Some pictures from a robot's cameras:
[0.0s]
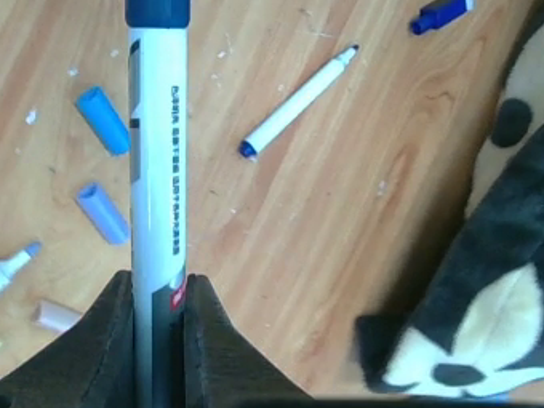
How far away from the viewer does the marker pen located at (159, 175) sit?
The marker pen located at (159, 175) appears at a camera distance of 4.2 inches.
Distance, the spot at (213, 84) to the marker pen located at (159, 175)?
In the real scene, the spot at (213, 84) and the marker pen located at (159, 175) are separated by 8.1 inches, point to point.
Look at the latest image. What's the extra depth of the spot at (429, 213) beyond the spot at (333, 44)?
Compared with the spot at (333, 44), the spot at (429, 213) is farther from the lens by 3.4 inches.
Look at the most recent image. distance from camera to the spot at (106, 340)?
The spot at (106, 340) appears at a camera distance of 3.9 inches.
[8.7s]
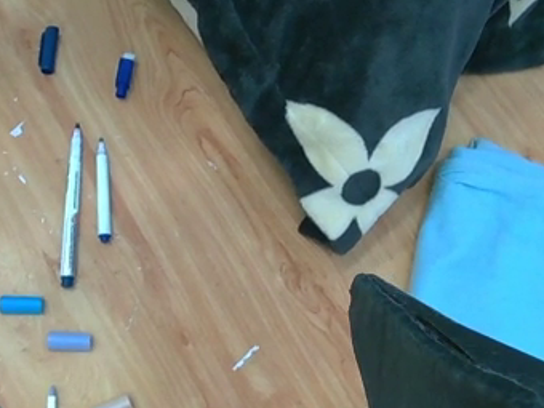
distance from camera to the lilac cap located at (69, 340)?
The lilac cap located at (69, 340) lies at roughly 16.9 inches from the camera.
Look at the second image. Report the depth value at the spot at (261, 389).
The camera is separated from the spot at (261, 389) by 18.2 inches.
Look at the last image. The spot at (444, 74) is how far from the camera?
The z-distance from the camera to the spot at (444, 74) is 19.1 inches.
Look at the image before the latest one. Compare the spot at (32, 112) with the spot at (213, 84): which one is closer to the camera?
Of the spot at (32, 112) and the spot at (213, 84), the camera is closer to the spot at (32, 112).
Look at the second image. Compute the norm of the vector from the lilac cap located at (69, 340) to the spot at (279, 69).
Straight-line distance, the lilac cap located at (69, 340) to the spot at (279, 69): 9.6 inches.
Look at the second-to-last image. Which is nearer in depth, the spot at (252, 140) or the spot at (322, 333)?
Of the two, the spot at (252, 140) and the spot at (322, 333), the one nearest the camera is the spot at (252, 140).
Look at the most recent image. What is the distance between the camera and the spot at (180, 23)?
In camera coordinates, the spot at (180, 23) has a depth of 21.7 inches.
